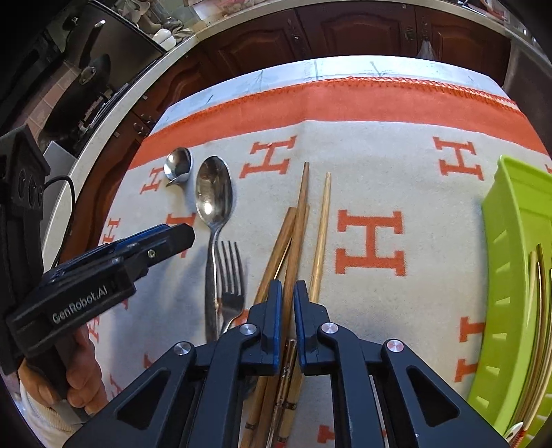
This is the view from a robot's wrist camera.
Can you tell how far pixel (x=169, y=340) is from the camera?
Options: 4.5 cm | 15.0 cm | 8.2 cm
15.0 cm
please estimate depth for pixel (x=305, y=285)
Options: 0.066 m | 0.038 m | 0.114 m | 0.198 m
0.114 m
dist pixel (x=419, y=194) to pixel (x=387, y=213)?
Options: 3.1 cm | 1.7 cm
3.1 cm
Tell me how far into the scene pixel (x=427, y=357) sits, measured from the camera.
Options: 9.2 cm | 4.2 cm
9.2 cm
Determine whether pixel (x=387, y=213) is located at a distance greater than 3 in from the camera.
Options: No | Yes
Yes
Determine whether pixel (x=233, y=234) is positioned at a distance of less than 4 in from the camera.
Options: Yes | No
No
